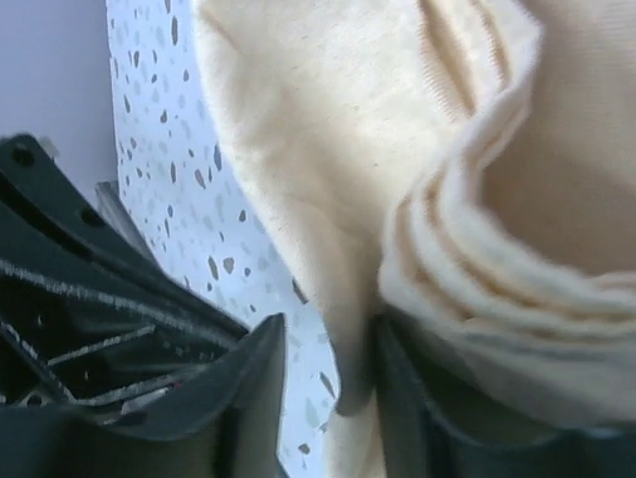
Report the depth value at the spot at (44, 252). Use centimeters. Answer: I'd estimate 17.6 centimeters.
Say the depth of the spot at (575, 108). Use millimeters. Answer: 100 millimeters.
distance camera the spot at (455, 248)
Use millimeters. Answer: Its depth is about 102 millimeters.
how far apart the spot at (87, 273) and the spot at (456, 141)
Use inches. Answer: About 5.4 inches apart.
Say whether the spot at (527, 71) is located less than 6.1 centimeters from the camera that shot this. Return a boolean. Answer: false
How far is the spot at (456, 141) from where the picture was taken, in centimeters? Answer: It's roughly 10.4 centimeters from the lens.
